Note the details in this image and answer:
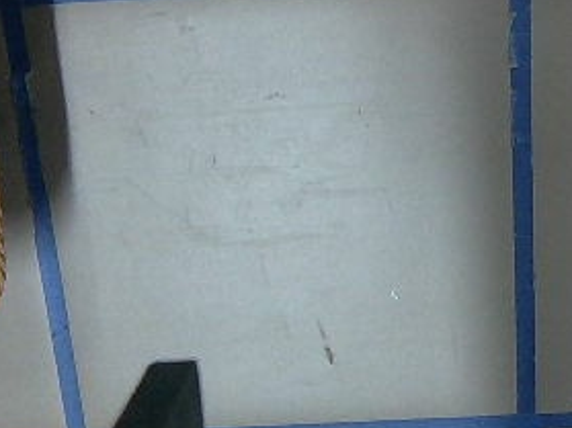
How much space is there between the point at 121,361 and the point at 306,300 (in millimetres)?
102

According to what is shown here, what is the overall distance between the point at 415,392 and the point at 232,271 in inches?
4.46

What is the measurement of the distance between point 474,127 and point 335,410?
6.60 inches

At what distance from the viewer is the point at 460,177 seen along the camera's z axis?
1.503 feet

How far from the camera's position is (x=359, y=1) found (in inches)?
17.16

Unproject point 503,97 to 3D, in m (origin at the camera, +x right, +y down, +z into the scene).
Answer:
(0.102, -0.055, 0.442)

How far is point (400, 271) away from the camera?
0.479 m

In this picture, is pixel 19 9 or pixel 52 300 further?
pixel 52 300

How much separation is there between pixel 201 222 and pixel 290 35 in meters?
0.103

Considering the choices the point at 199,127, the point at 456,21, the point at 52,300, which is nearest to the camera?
the point at 456,21

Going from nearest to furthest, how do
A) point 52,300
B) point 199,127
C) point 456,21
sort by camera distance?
point 456,21 < point 199,127 < point 52,300

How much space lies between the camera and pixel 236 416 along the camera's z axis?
0.518 m

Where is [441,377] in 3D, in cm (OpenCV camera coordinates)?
(8.0, 8.5, 49.5)

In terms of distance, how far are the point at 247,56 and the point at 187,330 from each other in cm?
14.6

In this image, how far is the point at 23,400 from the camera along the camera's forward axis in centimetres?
52.9

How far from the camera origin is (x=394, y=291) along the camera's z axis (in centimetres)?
48.2

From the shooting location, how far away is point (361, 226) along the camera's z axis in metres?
0.473

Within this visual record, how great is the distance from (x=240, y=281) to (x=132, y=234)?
0.058 metres

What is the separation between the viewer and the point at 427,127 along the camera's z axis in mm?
452

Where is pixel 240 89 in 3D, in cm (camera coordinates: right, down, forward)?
(-2.1, -5.9, 45.8)

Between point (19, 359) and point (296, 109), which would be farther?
point (19, 359)

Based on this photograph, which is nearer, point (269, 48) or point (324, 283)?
point (269, 48)

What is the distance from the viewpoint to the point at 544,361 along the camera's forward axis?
48.5 cm
